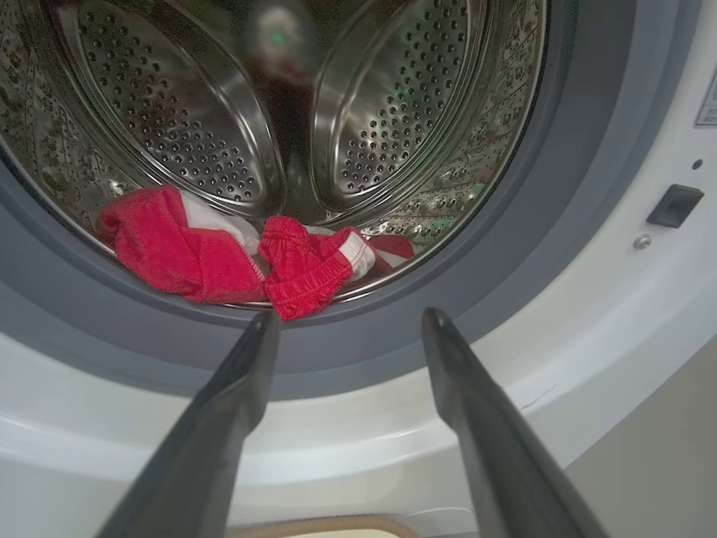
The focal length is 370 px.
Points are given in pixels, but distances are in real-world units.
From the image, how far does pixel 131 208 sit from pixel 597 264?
0.890 feet

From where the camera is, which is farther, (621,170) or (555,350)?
(555,350)

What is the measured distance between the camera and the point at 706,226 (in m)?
0.179

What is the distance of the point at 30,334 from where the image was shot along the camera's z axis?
0.565 feet

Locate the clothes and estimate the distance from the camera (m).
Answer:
(199, 255), 0.234 m

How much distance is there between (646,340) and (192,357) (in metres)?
0.271

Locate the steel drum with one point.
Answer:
[169,111]

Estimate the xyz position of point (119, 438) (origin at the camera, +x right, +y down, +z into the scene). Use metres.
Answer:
(-0.156, 0.111, 0.229)

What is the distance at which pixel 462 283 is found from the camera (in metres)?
0.213

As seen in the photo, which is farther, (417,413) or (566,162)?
(417,413)

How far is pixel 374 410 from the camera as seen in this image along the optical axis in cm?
25.4

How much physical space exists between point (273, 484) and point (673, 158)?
309 millimetres

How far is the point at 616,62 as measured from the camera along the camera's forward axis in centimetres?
13.2

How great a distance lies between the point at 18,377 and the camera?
0.599ft

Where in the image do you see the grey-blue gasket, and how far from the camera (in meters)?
[95,322], 0.201 meters

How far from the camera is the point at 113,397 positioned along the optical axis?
0.205m

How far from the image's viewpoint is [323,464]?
275mm

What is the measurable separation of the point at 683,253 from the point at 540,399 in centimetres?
12.0

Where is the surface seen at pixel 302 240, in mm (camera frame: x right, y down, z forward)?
(-41, -20, 258)
